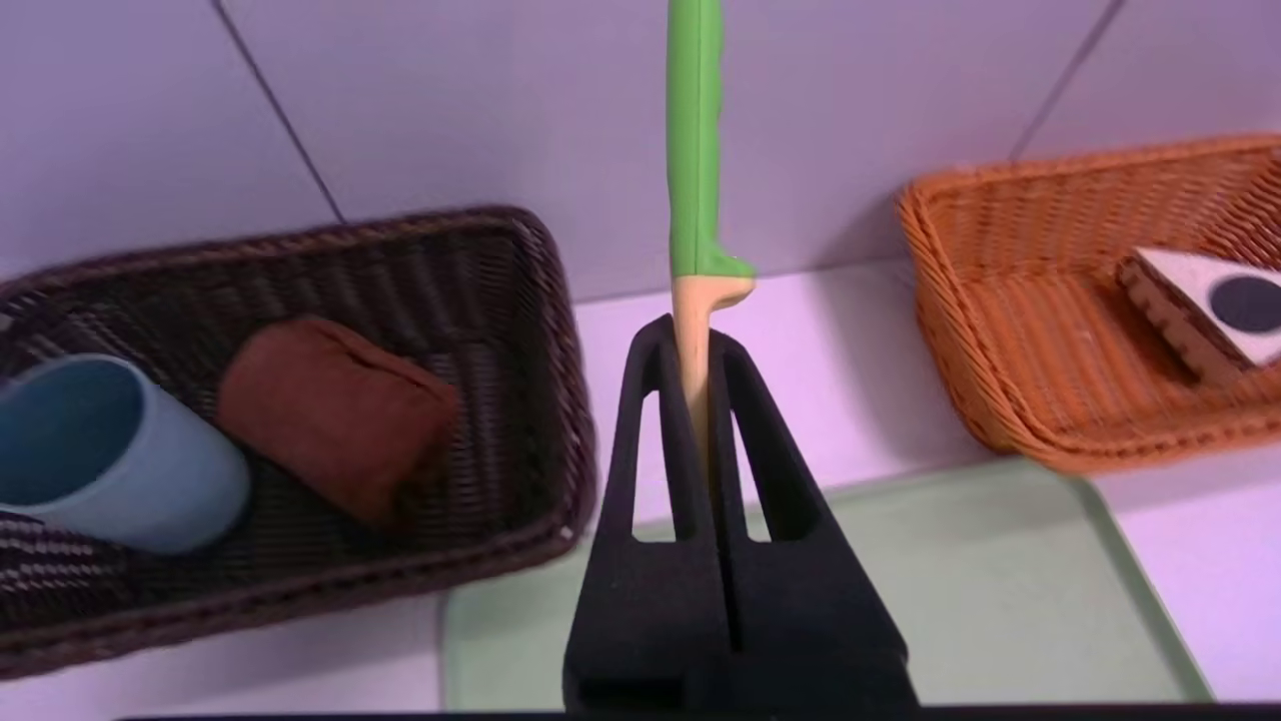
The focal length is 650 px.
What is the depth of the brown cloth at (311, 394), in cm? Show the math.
Real size ≈ 12.7 cm
Endpoints: (240, 350), (436, 473)
Apparent size = √((436 − 240)² + (473 − 350)²) = 231 px
Depth = focal length × real size / apparent size = 650 × 12.7 / 231 = 35.7 cm
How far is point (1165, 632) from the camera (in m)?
0.34
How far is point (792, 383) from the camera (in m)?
0.43
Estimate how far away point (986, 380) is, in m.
0.33
